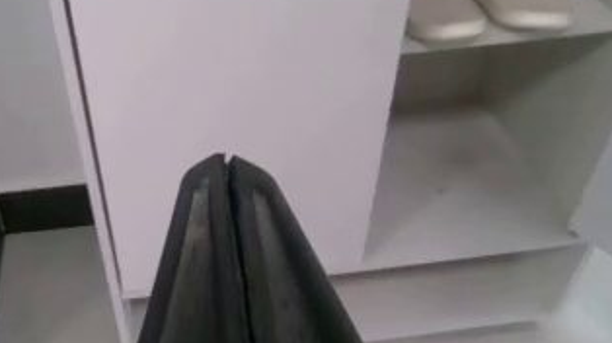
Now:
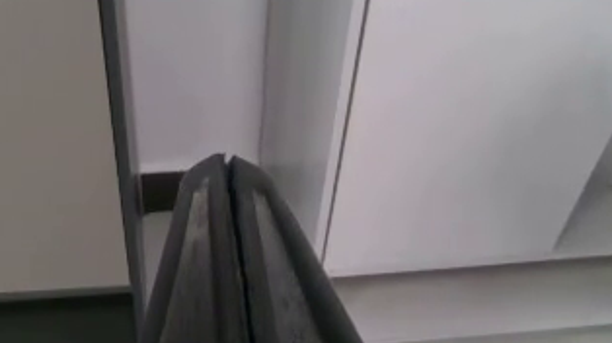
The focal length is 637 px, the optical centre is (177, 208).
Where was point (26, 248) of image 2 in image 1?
out of view
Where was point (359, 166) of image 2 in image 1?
[125, 187]
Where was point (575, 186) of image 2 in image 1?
[364, 196]
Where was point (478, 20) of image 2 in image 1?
[196, 36]
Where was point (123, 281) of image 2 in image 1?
out of view
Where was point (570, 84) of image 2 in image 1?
[320, 95]
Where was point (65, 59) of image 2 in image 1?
out of view
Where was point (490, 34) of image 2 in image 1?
[214, 49]
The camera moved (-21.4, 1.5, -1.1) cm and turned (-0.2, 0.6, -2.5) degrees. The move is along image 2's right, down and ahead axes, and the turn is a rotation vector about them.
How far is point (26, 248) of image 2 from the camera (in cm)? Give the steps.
Same point in image 1: out of view, so can't triangulate
Depth by eye ~ 59.5 cm
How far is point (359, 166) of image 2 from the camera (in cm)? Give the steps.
Same point in image 1: (125, 187)
Lens distortion: small
Corrected for the turn = (125, 187) rotated by (0.2, -0.6, 2.5) degrees = (119, 182)
Shift in x = 119 - 359 = -240 px
Pixels from centre = 119 - 177 = -58 px
Depth = (focal length * move right - pixels from centre * move ahead) / shift = (637 * (-21.4) - (-58) * (-1.1)) / (-240) = (-13631.8 - 63.8) / (-240) = -13695.6 / (-240) = 57.1 cm
